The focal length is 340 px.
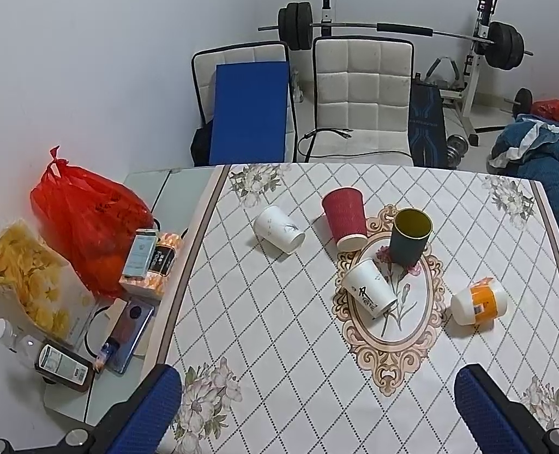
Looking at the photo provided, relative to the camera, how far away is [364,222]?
65.3cm

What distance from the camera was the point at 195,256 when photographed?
2.372 feet

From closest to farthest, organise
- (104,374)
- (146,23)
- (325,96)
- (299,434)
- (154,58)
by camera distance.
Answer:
(299,434)
(104,374)
(146,23)
(154,58)
(325,96)

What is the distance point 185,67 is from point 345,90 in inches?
26.31

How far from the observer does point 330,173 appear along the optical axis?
0.825 m

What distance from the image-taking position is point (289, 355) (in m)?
0.557

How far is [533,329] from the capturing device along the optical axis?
0.498 m

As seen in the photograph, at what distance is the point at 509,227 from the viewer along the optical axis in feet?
2.150

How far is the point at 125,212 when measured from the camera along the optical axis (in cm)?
69.5

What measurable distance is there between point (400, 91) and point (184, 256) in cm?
109.1

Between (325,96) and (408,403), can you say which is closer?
(408,403)

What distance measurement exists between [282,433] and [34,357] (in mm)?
508

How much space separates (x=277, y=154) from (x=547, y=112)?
2055 millimetres

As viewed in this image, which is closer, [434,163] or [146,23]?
[146,23]

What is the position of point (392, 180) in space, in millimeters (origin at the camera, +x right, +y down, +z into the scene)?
(274, -120, 786)

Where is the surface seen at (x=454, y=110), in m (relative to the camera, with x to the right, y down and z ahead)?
(1.294, -0.935, 2.203)

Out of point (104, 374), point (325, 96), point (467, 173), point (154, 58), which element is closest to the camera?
point (104, 374)

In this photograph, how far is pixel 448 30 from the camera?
1833 millimetres

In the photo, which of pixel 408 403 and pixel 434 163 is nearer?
pixel 408 403

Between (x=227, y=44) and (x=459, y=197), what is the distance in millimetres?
1467

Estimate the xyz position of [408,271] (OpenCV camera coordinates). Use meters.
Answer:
(0.256, 0.086, 0.625)

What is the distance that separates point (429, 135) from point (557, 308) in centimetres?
147.8

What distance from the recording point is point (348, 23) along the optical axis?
180.5cm
